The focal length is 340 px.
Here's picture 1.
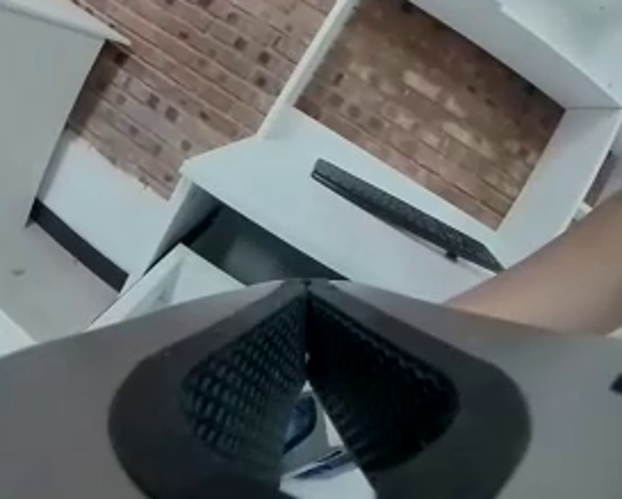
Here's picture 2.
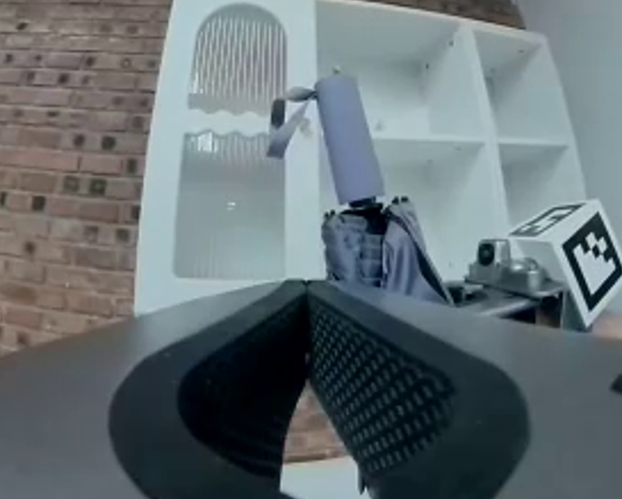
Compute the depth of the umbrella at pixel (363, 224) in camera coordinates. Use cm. 22.2 cm
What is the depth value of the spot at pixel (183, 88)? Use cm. 53.2 cm
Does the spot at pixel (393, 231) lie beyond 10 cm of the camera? yep
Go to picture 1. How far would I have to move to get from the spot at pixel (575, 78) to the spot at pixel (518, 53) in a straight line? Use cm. 15.4 cm
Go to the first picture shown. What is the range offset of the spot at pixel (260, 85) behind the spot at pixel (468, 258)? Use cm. 22.1 cm
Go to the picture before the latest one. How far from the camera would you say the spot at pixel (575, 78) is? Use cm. 62.6 cm
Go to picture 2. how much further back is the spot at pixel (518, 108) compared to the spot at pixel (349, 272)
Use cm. 66.6 cm
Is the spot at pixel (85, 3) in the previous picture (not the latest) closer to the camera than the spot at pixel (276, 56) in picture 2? nope
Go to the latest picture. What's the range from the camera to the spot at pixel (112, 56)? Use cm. 78.1 cm
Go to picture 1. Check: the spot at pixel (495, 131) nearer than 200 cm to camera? yep
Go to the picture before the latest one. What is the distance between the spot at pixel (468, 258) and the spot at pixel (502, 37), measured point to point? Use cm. 53.3 cm
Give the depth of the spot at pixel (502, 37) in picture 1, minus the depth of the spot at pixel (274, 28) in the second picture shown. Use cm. 9.5 cm
